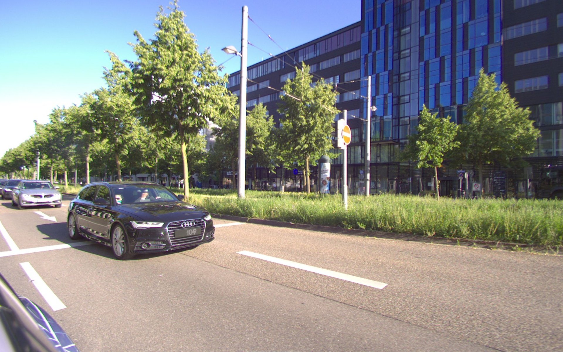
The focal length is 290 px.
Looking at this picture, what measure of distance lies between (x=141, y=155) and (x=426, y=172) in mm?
45642

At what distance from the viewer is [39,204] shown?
15.4 meters

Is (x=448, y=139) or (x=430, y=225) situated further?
(x=448, y=139)

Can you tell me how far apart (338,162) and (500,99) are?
93.6ft

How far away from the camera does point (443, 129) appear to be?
656 inches

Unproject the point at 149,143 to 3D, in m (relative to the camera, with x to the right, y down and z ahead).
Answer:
(-19.64, -4.71, 45.02)

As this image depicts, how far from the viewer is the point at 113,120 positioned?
2163 cm

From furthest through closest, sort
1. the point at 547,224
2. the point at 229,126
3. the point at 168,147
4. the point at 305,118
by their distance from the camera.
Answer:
the point at 168,147, the point at 229,126, the point at 305,118, the point at 547,224

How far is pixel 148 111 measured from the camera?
622 inches

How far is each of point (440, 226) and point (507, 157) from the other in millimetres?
22375

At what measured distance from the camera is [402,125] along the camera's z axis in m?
43.8

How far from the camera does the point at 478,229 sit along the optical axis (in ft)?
22.5

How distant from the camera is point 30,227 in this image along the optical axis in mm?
9284

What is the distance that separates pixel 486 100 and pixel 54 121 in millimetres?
46823

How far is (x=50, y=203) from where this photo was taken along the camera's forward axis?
15.8 meters

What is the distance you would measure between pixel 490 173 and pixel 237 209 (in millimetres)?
37039

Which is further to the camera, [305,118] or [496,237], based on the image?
[305,118]

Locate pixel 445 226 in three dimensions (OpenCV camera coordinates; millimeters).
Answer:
(4061, 1195, 7053)

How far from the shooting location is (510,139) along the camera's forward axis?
24367mm

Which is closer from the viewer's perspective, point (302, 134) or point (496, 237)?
point (496, 237)

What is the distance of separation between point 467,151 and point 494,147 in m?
5.33

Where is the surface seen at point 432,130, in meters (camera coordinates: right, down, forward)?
(8.78, -2.43, 16.48)

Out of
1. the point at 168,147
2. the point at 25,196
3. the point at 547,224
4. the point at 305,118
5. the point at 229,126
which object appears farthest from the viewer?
the point at 168,147
